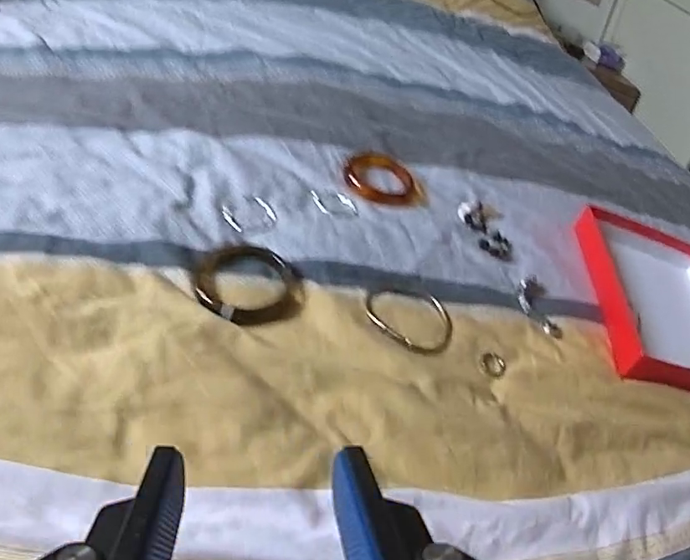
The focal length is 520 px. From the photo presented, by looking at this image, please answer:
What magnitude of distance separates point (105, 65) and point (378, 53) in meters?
0.45

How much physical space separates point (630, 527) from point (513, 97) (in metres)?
0.72

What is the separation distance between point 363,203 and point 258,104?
20.2 cm

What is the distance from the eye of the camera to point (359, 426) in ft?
1.02

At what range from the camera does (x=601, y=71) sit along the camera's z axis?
5.740 feet

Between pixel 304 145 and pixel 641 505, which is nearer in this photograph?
pixel 641 505

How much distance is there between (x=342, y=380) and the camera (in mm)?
328

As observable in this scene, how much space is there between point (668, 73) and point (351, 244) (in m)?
1.90

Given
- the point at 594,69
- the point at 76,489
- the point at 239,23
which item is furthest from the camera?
the point at 594,69

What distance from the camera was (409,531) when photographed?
0.09 m

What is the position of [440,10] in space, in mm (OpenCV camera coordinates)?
(283, -733, 1254)

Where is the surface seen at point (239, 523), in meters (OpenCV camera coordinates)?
(-0.053, 0.129, 0.246)

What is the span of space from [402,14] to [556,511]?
1.11m

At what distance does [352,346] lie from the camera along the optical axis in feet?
1.16

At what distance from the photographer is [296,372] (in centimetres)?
32.5

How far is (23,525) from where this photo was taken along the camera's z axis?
0.681 ft

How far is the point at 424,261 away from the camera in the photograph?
1.451 feet

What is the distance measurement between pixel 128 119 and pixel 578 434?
20.83 inches

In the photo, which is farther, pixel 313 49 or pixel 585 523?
pixel 313 49

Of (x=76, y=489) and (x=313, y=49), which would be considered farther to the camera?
(x=313, y=49)

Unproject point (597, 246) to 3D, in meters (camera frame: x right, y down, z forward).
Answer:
(0.266, -0.039, 0.493)

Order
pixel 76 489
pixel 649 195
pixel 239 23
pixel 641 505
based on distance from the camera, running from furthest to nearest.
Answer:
pixel 239 23
pixel 649 195
pixel 641 505
pixel 76 489

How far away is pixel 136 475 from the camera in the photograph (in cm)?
25.4
